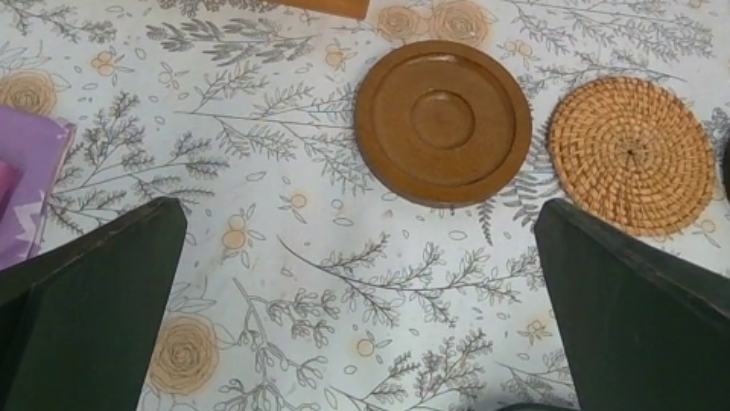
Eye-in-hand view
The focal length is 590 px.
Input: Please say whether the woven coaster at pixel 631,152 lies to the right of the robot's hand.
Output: Yes
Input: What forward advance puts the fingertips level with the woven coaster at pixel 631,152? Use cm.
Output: Still 14.8 centimeters.
